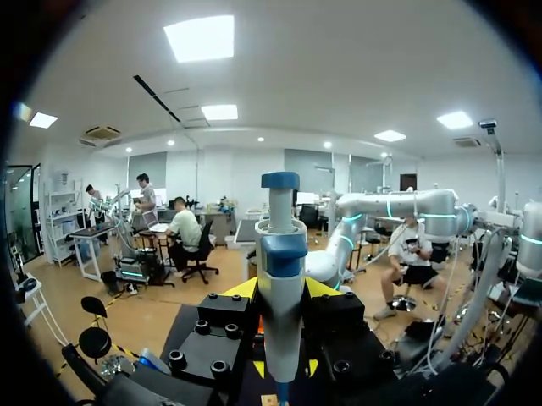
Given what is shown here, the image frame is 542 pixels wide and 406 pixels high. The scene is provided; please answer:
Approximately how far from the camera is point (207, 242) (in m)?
2.312

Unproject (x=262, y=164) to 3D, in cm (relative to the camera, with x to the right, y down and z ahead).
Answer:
(-49.9, -141.1, 524.0)

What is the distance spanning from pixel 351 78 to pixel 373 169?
5.275 meters

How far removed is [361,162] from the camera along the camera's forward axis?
5.961m

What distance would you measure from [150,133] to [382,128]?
16.721 feet

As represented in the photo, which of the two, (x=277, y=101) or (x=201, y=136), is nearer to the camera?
(x=277, y=101)

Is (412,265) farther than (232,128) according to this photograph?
No

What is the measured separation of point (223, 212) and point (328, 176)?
366.3 cm

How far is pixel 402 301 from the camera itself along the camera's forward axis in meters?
1.603

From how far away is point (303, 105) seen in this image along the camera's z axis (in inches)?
99.65

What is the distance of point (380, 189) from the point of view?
15.155 feet

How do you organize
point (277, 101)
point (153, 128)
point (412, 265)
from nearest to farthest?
point (412, 265) < point (277, 101) < point (153, 128)

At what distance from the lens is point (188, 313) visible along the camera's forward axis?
628 mm

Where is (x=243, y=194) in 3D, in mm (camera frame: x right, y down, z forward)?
(-1066, -518, 5224)

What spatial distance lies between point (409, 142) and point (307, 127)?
286.4 cm

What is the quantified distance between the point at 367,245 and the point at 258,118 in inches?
147.11

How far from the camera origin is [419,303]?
1.525 metres

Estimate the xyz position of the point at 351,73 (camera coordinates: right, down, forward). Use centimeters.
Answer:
(81.0, -157.7, 147.2)

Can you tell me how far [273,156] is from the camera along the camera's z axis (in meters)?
5.264

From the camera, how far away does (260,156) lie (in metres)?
5.194

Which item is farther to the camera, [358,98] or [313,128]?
[313,128]

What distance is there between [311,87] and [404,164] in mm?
5721

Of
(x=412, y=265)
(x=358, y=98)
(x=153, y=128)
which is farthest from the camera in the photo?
(x=153, y=128)
